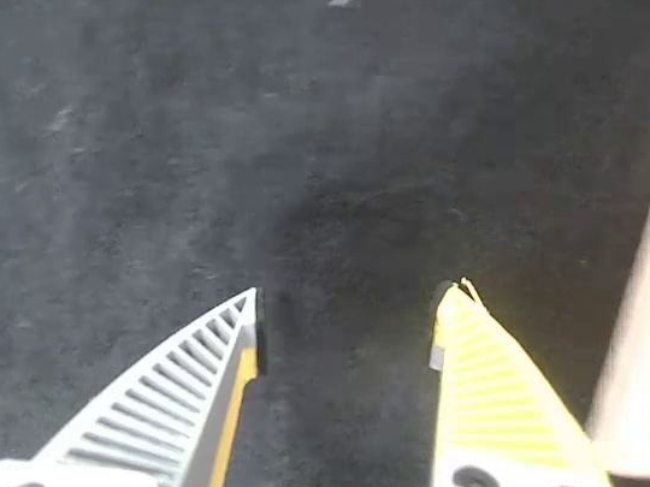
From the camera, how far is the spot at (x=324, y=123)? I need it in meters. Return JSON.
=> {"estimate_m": 0.13}
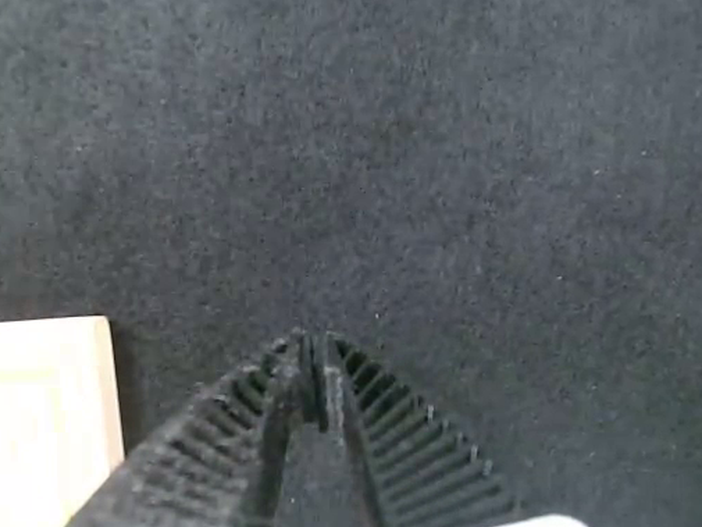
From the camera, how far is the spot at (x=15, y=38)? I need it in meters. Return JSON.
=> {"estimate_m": 0.14}
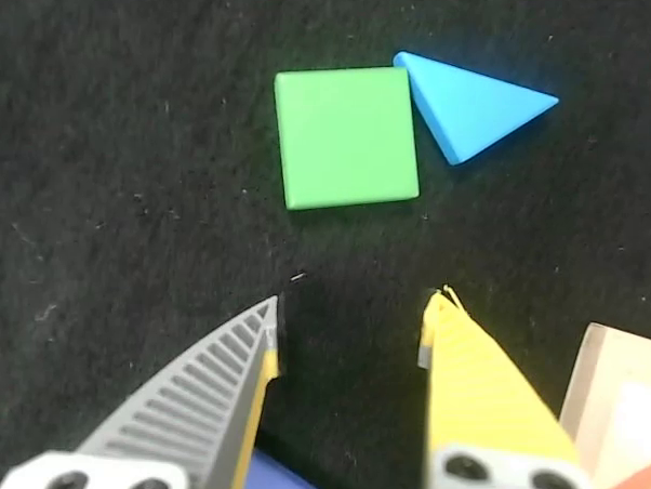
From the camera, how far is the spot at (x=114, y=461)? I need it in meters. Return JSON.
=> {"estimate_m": 0.07}
